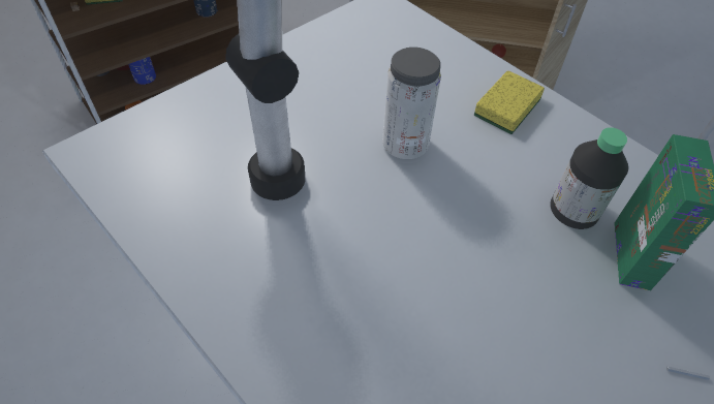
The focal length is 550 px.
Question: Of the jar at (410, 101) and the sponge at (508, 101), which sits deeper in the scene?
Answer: The sponge.

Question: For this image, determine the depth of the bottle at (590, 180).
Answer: 25.2 inches.

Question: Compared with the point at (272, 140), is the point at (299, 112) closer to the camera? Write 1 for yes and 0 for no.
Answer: 0

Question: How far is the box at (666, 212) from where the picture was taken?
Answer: 22.2 inches.

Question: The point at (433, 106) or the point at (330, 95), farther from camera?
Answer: The point at (330, 95).

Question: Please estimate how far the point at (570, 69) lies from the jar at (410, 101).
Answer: 77.5 inches.

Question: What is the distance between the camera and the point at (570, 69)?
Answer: 93.9 inches.

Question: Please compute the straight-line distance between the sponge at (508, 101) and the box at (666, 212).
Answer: 12.5 inches.

